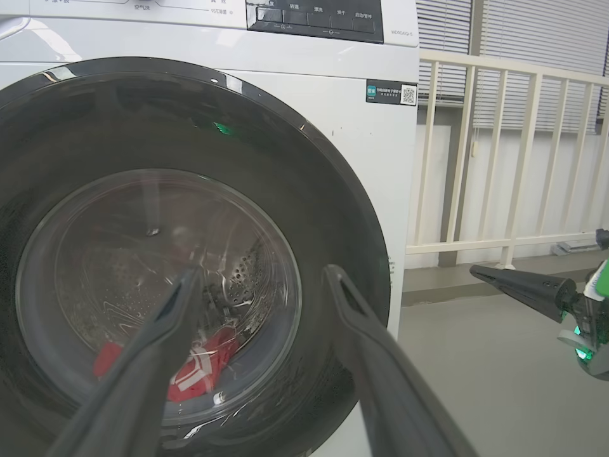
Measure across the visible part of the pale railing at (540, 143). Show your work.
Real span: about 83.4 cm
Edge pixels: (527, 244), (550, 67)
Apparent span = sqrt((550 - 527)^2 + (244 - 67)^2) = 178 px
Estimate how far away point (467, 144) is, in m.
1.48
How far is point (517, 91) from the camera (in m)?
1.42
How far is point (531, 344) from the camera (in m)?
1.07
